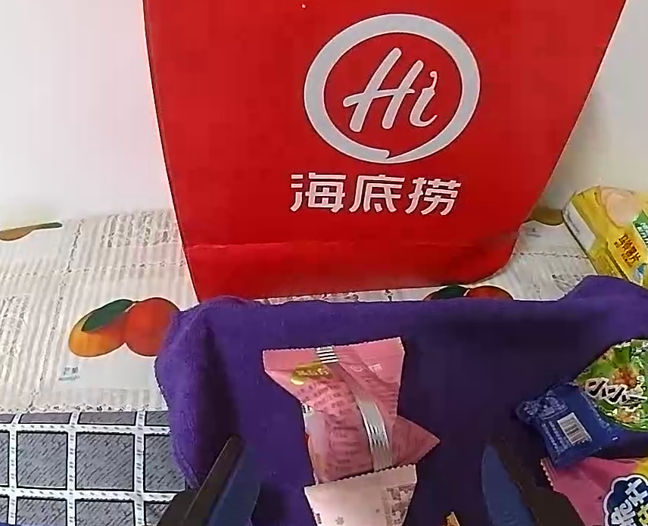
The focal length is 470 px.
<question>Is the red paper bag seen at 378,105 in front of the purple towel seen at 454,333, as seen from the camera?</question>
<answer>Yep</answer>
<question>From this vantage point, how far off is the surface at 76,350? Use centimetres.</question>
<answer>Approximately 28.0cm</answer>
<question>Which one is more distant from the lens: the surface at 346,480 or the surface at 29,230?</question>
<answer>The surface at 29,230</answer>
<question>How far from the camera would you say the surface at 204,464 is? Use centimetres.</question>
<answer>Approximately 20.4cm</answer>
<question>What's the z-distance of the surface at 358,394 from the camera? Use centimetres.</question>
<answer>Approximately 20.5cm</answer>
<question>what is distance between the purple towel seen at 454,333 and the red paper bag seen at 378,105
Use centimetres.</question>
<answer>Approximately 14.8cm</answer>
<question>Using depth, how far is the surface at 76,350 from the surface at 376,38? Use centimetres.</question>
<answer>Approximately 26.2cm</answer>
